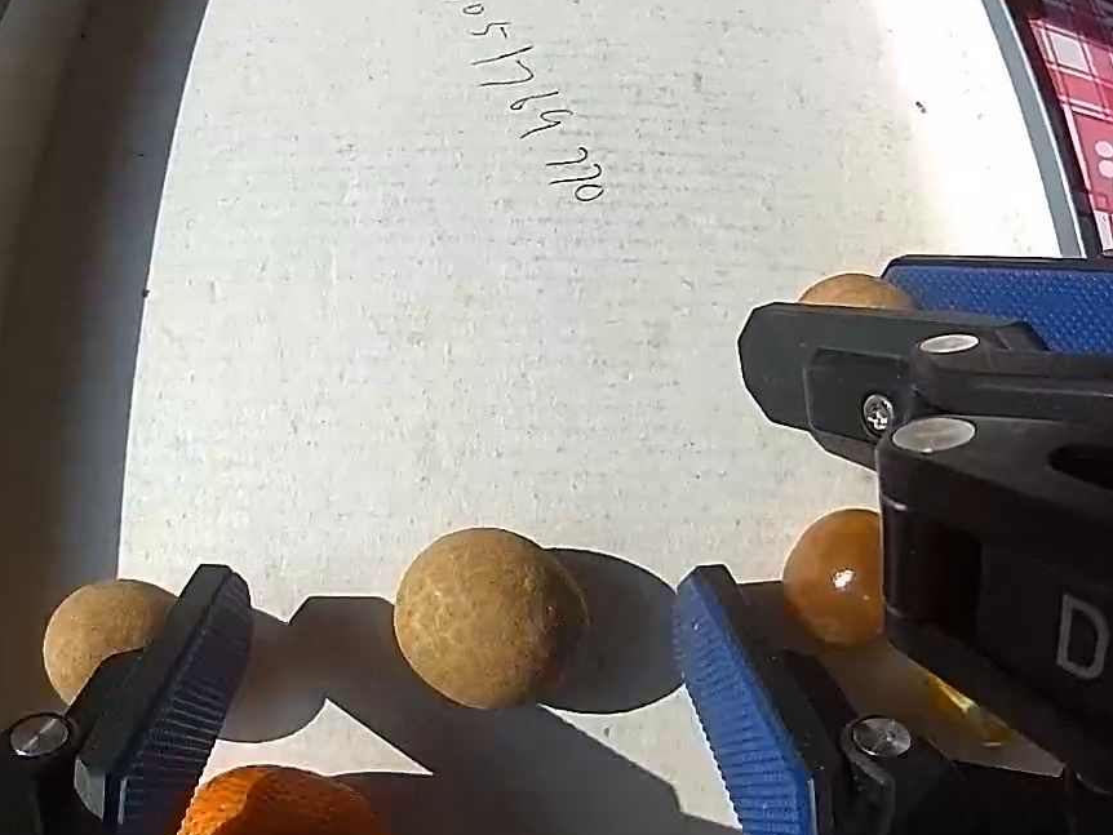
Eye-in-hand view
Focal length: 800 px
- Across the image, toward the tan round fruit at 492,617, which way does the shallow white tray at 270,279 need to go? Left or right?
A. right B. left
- A.
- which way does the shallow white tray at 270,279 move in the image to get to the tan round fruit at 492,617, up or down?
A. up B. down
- B.
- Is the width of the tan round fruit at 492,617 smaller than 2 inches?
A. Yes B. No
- A.
